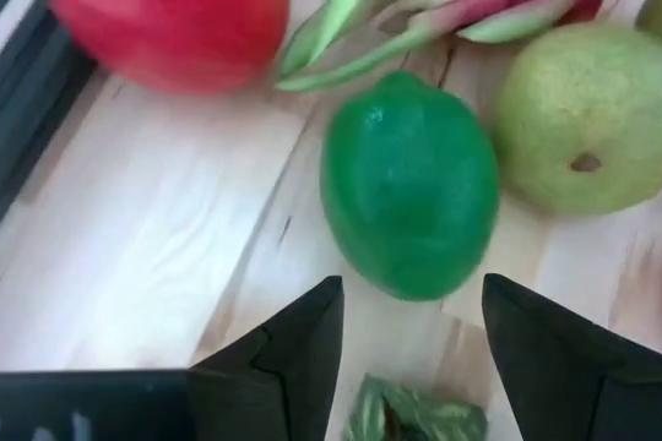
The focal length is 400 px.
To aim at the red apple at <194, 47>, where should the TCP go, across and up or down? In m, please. left 0.072, then up 0.066
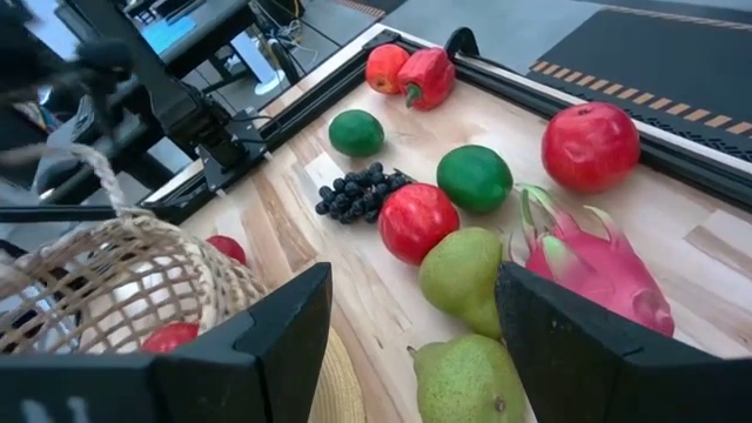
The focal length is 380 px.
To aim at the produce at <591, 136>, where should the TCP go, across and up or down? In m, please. right 0.171, then up 0.003
